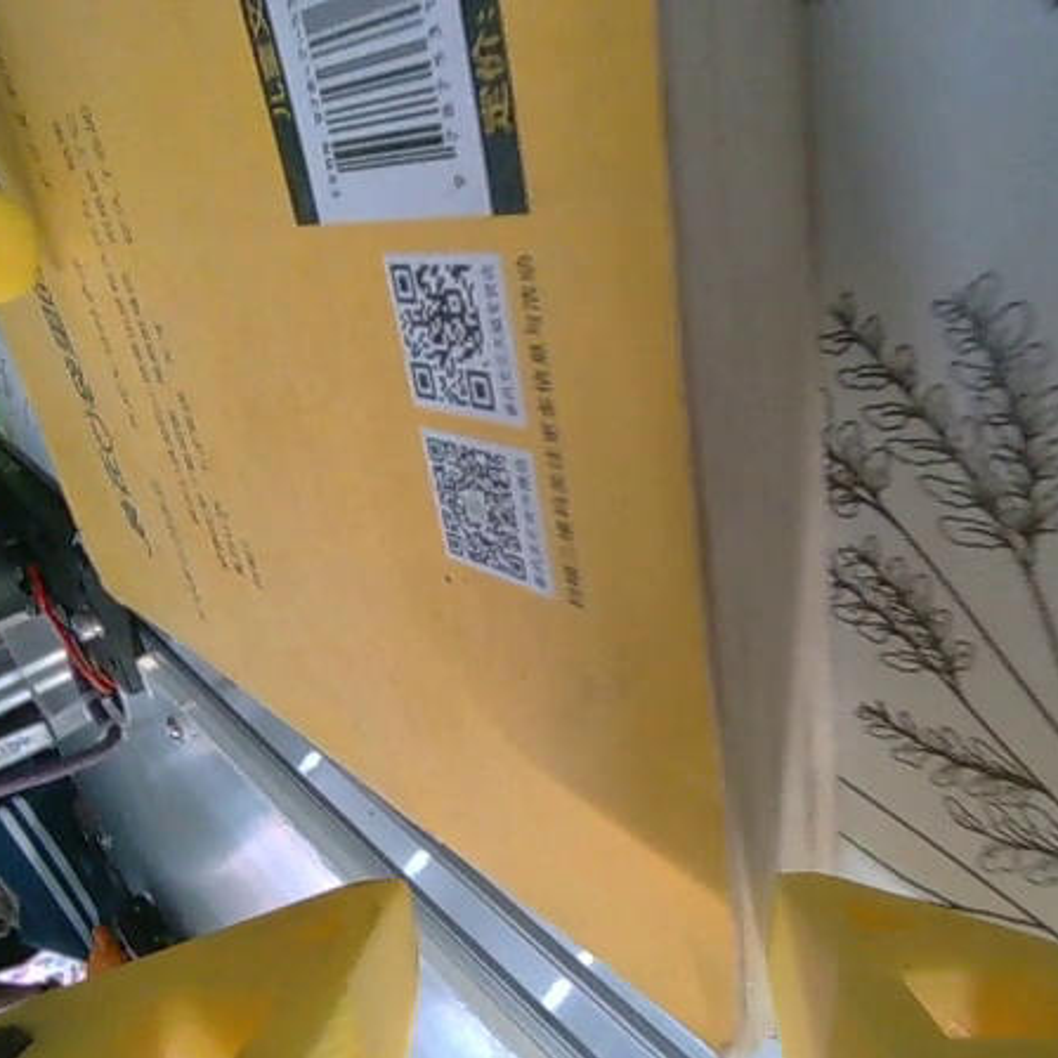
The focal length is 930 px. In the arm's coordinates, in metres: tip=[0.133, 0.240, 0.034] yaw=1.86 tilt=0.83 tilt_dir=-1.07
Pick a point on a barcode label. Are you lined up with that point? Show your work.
Barcode label: pixel (388, 95)
Going straight down, the gripper lands at: (654, 864)
Offset right in the picture ≈ -0.034 m
Offset up in the picture ≈ 0.072 m
Picture right, in the arm's axes = (cos(yaw), sin(yaw)) = (cos(1.86), sin(1.86)) = (-0.285, 0.958)
Picture up, in the arm's axes = (-sin(yaw), cos(yaw)) = (-0.958, -0.285)
Move = offset right × picture right + offset up × picture up = -0.034 × (-0.285, 0.958) + 0.072 × (-0.958, -0.285) = (-0.059, -0.053) m
Target = tip + move = (0.133, 0.240) + (-0.059, -0.053) = (0.074, 0.187) m
Distance to move = √((-0.059)² + (-0.053)²) = 0.079 m
Lined up (within 0.02 m)? 0.079 ≥ 0.02, so no
